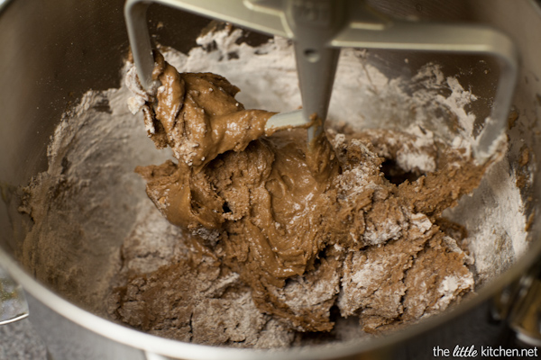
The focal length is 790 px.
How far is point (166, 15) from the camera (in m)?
0.341
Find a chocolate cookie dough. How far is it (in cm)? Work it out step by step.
Pixel: (291, 221)
Edges: (148, 189), (470, 256)
Span in the image = √((470 − 148)² + (256 − 189)²) = 329 px
Actual span ≈ 13.0 cm
Depth = focal length × actual span / span in the image = 790 × 13.0 / 329 = 31.2 cm
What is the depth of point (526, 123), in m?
0.298
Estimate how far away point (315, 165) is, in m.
0.302
